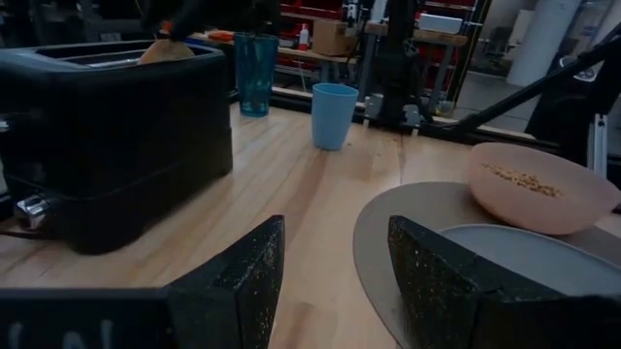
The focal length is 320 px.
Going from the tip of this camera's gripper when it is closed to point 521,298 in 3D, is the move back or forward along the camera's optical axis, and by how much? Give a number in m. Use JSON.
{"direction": "back", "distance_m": 0.054}

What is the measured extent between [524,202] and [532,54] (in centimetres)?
520.6

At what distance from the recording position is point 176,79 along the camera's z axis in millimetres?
305

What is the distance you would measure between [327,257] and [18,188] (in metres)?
0.293

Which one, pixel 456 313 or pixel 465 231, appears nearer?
pixel 456 313

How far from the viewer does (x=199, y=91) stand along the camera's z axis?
0.343m

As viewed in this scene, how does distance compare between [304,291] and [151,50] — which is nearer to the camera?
[304,291]

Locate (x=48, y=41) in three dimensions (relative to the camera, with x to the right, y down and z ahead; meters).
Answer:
(-2.493, -1.287, 2.928)

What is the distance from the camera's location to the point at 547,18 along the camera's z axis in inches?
163.69

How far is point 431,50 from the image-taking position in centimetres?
245.1

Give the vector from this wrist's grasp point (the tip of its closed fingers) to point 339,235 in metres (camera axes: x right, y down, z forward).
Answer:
(0.019, 0.045, 0.242)

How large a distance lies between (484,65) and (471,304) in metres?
5.978

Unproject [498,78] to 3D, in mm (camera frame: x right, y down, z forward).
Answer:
(2934, -1581, 4934)

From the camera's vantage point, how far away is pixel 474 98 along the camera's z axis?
13.226 ft

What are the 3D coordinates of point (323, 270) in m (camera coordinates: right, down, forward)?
(0.010, 0.089, 0.301)

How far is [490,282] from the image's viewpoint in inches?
2.43

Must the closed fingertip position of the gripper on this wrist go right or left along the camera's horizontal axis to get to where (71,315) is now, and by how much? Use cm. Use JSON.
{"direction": "left", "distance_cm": 3.7}

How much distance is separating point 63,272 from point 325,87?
44.1cm

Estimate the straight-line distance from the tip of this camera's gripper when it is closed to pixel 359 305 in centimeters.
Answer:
18.7

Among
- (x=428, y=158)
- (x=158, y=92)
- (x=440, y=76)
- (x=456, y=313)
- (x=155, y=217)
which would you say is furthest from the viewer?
(x=440, y=76)

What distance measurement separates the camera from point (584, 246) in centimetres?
38.5

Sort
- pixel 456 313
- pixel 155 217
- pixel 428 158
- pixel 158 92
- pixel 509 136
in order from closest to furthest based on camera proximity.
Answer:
1. pixel 456 313
2. pixel 158 92
3. pixel 155 217
4. pixel 428 158
5. pixel 509 136

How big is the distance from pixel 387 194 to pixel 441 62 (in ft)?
7.242

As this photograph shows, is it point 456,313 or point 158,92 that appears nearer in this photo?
point 456,313

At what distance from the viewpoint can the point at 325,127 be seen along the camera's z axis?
0.531 metres

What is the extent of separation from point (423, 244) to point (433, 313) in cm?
1.6

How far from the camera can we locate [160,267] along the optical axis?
27.9 cm
